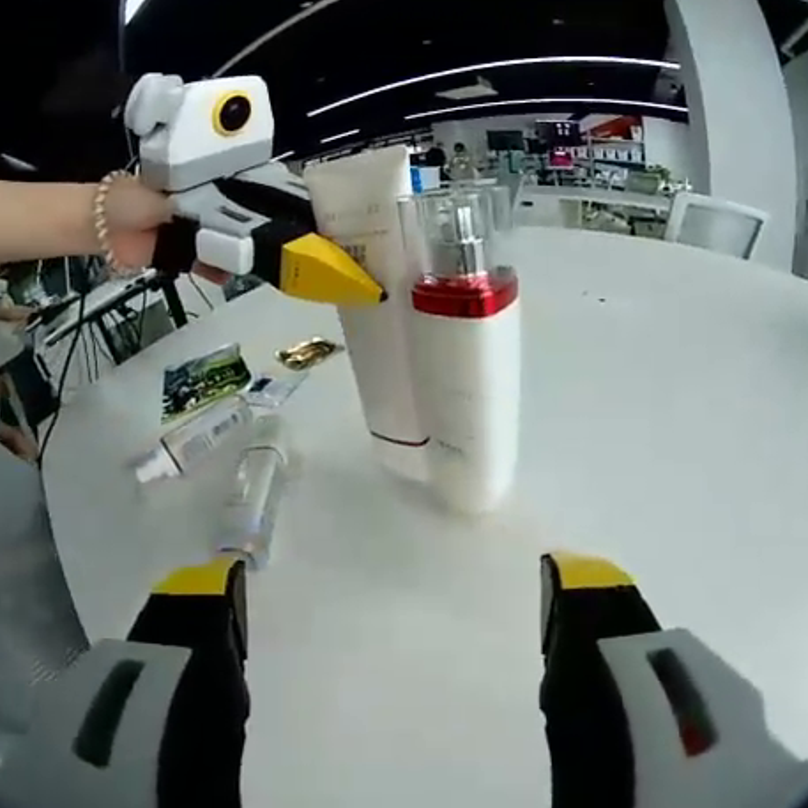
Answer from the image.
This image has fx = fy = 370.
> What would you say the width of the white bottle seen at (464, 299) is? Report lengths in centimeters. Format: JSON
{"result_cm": 4.7}
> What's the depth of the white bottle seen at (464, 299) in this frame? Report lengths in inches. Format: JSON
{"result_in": 5.2}
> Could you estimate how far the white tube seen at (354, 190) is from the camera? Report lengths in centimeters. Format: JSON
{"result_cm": 14.7}
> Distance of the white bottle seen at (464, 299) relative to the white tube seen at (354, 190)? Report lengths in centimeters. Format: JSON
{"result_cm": 7.3}
